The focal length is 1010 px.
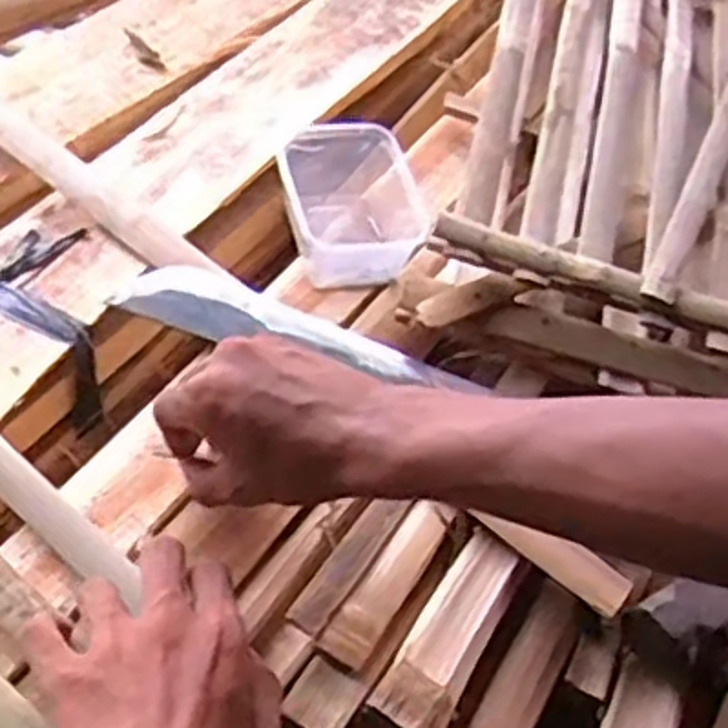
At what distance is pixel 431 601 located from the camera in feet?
1.668

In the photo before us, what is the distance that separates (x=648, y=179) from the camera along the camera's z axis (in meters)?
0.687

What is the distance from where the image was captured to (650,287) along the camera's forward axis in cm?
58.8

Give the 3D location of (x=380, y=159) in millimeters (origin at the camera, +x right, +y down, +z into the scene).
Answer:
(10, -133, 668)

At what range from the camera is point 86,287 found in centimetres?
59.6

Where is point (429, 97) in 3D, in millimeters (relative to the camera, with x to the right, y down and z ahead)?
(54, -220, 852)

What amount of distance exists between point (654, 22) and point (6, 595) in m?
0.630

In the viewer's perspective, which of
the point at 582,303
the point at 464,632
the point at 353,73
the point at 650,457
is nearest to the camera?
the point at 650,457

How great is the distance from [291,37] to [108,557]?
19.38 inches

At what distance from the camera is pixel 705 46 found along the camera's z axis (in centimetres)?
78.3

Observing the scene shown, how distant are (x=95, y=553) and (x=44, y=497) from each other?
0.131 feet

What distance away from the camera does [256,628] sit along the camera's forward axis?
503mm

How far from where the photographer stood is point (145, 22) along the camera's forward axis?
79.0 centimetres

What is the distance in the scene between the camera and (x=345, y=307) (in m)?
0.635

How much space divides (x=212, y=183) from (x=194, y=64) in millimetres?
148

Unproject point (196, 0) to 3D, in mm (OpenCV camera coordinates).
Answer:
(-136, -293, 831)

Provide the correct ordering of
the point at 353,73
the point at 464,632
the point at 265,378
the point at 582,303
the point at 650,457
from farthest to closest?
the point at 353,73
the point at 582,303
the point at 464,632
the point at 265,378
the point at 650,457

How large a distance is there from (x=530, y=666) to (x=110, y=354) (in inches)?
12.60

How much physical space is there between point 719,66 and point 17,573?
61.8 centimetres

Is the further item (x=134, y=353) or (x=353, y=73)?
(x=353, y=73)

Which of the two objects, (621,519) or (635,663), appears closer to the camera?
(621,519)

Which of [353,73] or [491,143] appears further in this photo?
[353,73]

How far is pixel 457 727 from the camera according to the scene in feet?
1.600
